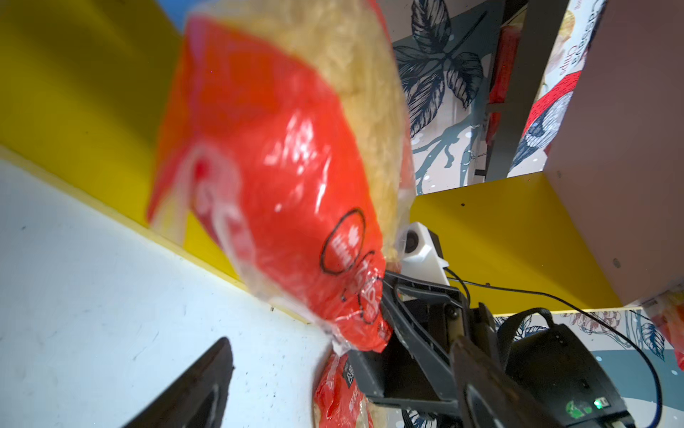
Between the surface at (460,229) and the surface at (460,46), the greater distance from the camera belongs to the surface at (460,46).
Between the surface at (267,383) and the surface at (536,115), the greater distance from the camera belongs to the surface at (536,115).
Between the surface at (98,218) and the surface at (529,268), the greater distance from the camera belongs to the surface at (529,268).
The estimated depth of the surface at (329,398) from the camera is 13.9 inches.
